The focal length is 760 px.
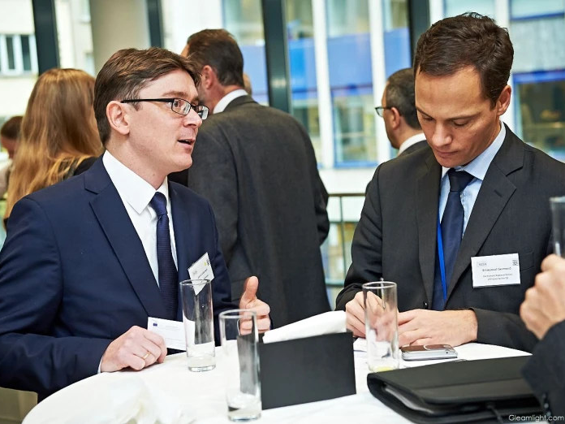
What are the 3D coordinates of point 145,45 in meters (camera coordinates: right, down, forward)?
(-1.37, -1.67, 7.63)

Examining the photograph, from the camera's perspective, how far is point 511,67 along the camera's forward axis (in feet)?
7.99

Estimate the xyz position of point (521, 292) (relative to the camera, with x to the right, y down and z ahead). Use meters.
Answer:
(0.71, 0.24, 2.29)

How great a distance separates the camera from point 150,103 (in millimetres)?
2427

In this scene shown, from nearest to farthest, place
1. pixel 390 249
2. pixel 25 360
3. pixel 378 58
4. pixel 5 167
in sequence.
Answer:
pixel 25 360 < pixel 390 249 < pixel 5 167 < pixel 378 58

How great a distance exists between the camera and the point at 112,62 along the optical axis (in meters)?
2.47

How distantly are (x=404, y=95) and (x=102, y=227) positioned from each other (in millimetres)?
2174

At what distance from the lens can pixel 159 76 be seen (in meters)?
2.44

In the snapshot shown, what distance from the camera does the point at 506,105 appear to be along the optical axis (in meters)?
2.45

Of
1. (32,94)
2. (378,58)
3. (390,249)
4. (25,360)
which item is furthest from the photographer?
(378,58)

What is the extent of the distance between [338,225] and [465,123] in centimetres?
407

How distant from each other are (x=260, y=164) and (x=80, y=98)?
0.91m

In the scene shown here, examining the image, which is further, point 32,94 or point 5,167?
point 5,167

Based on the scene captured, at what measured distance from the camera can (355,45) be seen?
7995 mm

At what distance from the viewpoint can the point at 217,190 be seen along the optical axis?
3.63 m

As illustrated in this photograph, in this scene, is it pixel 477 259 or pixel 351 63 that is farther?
pixel 351 63

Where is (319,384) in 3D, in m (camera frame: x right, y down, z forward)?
(0.08, 0.38, 1.66)

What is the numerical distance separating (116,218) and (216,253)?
1.44 feet

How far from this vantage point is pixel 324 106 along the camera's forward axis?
8.13 metres

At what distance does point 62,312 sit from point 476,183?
132 cm

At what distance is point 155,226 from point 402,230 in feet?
2.62

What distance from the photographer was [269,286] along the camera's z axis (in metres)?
3.84

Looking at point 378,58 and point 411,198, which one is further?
point 378,58
